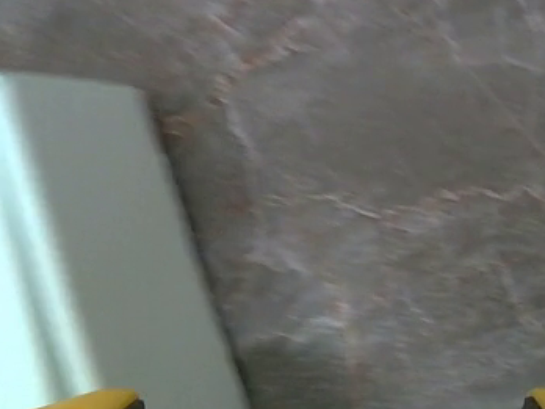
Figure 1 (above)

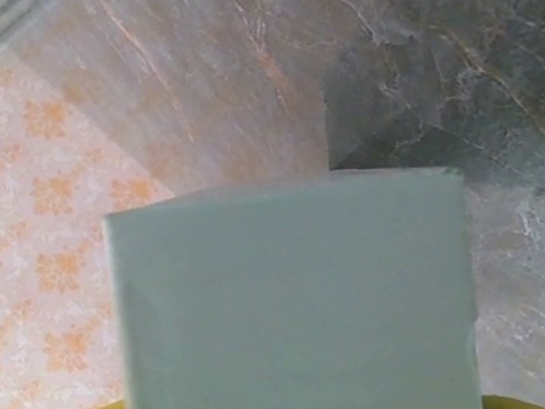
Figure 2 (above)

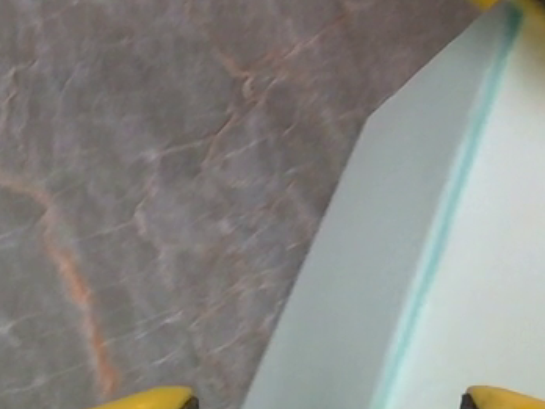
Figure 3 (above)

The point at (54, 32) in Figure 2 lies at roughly 406 millimetres from the camera.
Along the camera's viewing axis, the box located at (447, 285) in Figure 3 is 136 millimetres out.
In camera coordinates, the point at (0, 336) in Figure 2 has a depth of 744 millimetres.
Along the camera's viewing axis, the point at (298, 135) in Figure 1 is 139 millimetres out.
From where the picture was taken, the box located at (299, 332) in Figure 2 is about 67 millimetres away.
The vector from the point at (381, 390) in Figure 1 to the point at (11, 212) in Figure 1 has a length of 85 millimetres.
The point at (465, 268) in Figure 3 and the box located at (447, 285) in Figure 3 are 6 millimetres apart.
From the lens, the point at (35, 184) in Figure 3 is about 229 millimetres away.
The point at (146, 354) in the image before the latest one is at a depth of 68 millimetres.
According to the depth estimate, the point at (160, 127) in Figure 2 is 411 millimetres from the camera.
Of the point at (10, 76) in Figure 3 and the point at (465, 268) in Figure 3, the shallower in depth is the point at (465, 268) in Figure 3.
